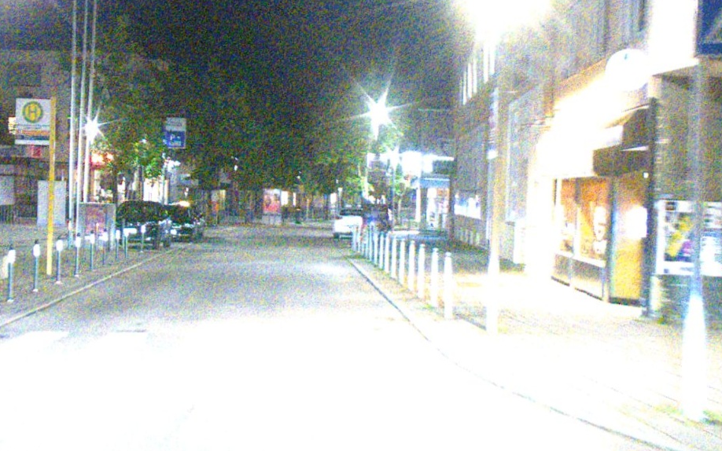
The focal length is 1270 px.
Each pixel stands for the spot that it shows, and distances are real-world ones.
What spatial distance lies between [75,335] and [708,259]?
8928 mm

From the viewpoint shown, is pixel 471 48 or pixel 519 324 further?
pixel 471 48

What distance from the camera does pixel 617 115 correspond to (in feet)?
71.7

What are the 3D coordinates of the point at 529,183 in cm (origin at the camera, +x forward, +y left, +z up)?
(3543, -469, 113)

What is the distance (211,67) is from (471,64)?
27471mm

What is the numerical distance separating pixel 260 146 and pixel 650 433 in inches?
2765

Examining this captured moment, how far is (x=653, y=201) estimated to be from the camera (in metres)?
18.6

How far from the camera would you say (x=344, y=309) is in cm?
1996

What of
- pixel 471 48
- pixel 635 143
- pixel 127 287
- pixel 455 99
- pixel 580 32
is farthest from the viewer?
pixel 455 99

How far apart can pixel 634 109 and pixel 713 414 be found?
11.4 metres

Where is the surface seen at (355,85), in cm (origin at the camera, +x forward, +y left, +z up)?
(7787, 36, 823)

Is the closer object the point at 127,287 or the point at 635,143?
the point at 635,143

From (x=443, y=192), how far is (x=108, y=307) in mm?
54234

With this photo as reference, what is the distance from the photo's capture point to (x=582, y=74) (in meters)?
25.5

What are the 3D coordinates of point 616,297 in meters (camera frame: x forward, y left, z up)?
(22.01, -4.40, -1.18)

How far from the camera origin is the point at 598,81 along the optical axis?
2361 cm

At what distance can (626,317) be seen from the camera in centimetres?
1916

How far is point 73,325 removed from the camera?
17.2m

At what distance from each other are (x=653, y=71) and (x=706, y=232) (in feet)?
7.86

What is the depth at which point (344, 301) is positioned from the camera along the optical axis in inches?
872

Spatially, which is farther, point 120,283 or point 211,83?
point 211,83

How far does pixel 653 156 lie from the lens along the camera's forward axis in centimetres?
1858

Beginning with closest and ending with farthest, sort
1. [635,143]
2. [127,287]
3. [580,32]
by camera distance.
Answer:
[635,143], [127,287], [580,32]
